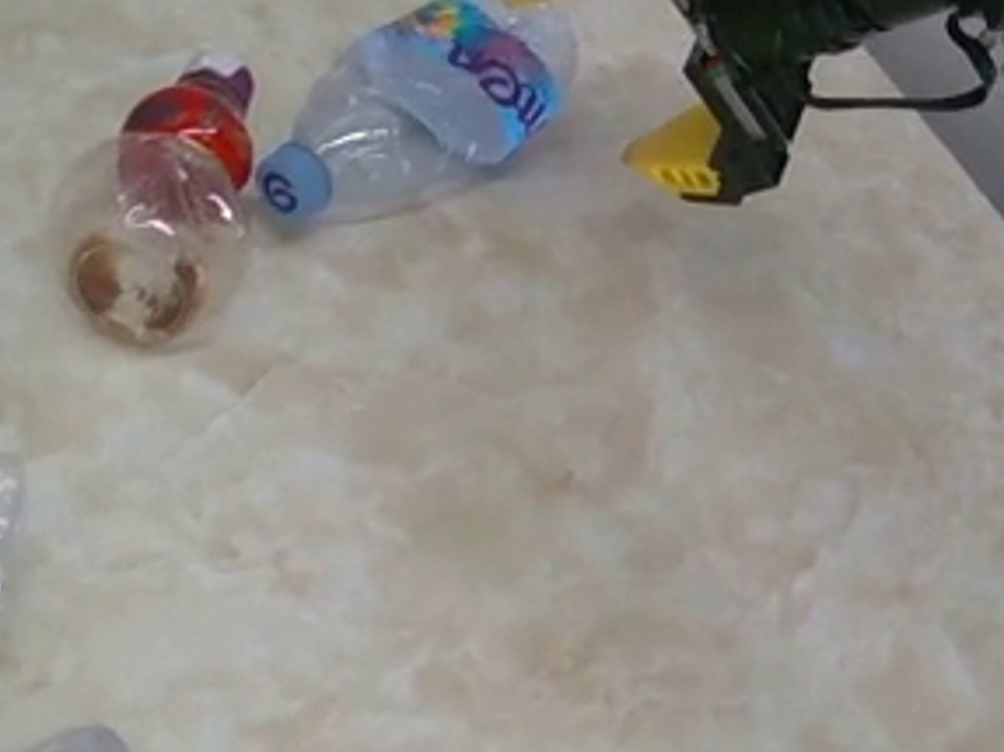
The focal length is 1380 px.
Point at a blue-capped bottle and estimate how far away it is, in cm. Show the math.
Position in the image: (449, 85)
Edge pixels: (376, 29), (455, 189)
Size in pixels = √((455 - 376)² + (189 - 29)²) = 178 px
Actual size ≈ 8.5 cm
Distance = focal length × actual size / size in pixels = 1380 × 8.5 / 178 = 65.9 cm
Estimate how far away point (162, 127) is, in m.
0.571
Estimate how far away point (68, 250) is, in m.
0.577
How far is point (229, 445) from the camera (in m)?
0.549
